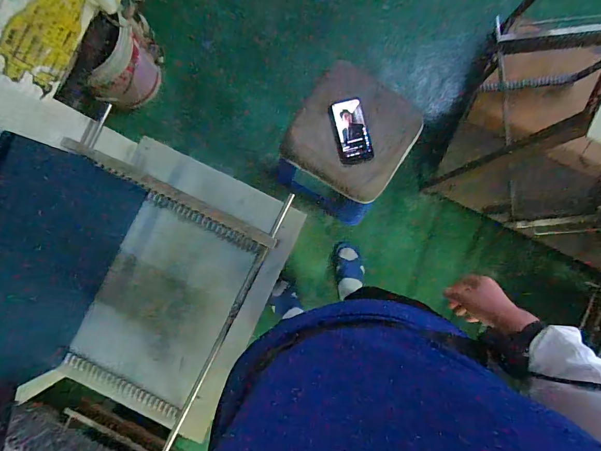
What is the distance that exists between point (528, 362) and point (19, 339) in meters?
0.768

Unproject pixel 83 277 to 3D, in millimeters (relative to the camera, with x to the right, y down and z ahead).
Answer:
(-450, 108, 726)

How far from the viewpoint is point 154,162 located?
2.898 feet

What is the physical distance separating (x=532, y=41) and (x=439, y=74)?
15.89 inches

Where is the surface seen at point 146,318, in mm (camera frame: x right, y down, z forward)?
(-385, 231, 874)

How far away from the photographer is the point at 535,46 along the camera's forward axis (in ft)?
3.391

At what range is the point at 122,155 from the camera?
0.819 meters

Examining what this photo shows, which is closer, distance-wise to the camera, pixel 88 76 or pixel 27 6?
pixel 27 6

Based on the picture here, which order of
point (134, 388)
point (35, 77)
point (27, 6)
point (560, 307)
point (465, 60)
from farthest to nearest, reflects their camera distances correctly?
point (465, 60), point (560, 307), point (134, 388), point (35, 77), point (27, 6)

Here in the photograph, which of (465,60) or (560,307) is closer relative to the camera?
(560,307)

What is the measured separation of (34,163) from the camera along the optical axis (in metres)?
0.514

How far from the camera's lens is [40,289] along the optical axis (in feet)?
2.002

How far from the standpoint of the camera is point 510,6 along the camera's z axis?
4.126 feet

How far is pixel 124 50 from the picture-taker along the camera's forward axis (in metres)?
1.063

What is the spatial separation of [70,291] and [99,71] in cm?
67.0

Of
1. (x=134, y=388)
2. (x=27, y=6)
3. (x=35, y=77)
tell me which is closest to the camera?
(x=27, y=6)

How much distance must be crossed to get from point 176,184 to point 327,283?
0.705 meters

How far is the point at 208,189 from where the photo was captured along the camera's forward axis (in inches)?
36.39

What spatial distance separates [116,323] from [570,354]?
89.5 centimetres

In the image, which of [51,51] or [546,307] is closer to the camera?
[51,51]

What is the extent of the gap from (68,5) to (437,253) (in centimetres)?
127.6

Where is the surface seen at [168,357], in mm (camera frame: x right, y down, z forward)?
(-327, 329, 868)

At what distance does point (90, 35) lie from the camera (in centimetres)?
90.3
